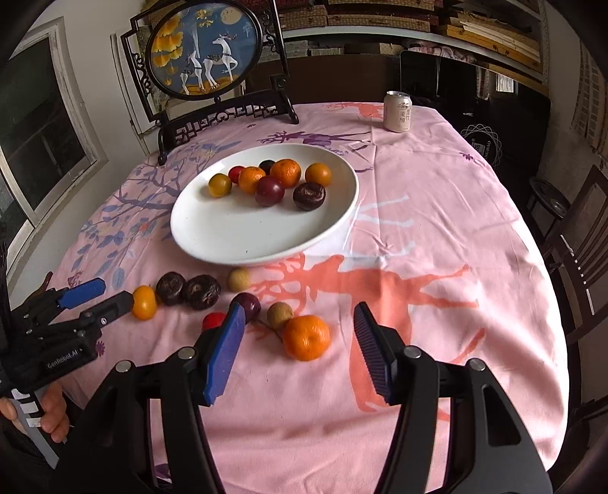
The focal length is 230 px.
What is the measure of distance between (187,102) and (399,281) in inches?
62.22

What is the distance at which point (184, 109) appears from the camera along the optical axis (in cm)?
118.3

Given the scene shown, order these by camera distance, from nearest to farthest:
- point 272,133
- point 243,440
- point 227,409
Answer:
1. point 243,440
2. point 227,409
3. point 272,133

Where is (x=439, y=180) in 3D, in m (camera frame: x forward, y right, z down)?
(0.314, 0.220, -0.108)

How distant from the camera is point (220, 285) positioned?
24.3cm

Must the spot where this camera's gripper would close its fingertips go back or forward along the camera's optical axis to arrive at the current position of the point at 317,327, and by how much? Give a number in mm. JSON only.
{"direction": "forward", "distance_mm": 47}

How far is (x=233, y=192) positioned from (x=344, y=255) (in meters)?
0.199

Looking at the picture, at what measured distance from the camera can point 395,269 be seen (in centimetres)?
22.1

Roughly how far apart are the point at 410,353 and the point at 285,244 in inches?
7.99

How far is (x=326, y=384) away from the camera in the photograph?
16.7cm

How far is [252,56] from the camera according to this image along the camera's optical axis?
17.53 inches

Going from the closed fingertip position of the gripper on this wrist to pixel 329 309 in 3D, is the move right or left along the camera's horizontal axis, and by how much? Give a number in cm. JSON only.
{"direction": "right", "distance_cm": 2.5}

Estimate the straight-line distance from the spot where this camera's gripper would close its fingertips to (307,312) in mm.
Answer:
87

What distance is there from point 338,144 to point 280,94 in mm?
277

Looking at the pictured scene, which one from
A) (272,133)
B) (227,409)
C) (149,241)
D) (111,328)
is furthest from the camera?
(272,133)

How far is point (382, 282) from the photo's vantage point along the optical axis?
0.214m

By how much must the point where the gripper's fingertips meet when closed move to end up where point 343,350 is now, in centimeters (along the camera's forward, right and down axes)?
(5.4, 3.5, 5.1)

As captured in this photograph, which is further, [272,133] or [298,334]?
[272,133]

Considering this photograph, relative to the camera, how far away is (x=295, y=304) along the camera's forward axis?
0.726 ft

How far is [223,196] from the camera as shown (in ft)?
1.117

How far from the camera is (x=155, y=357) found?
190mm

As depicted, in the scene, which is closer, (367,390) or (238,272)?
(367,390)

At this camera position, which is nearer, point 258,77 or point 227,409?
point 227,409

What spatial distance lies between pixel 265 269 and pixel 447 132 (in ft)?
1.713

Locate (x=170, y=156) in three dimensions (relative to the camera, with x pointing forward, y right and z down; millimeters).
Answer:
(542, -364, -256)

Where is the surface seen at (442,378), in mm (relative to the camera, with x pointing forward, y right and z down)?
(63, 51, 47)

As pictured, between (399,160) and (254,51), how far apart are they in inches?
18.37
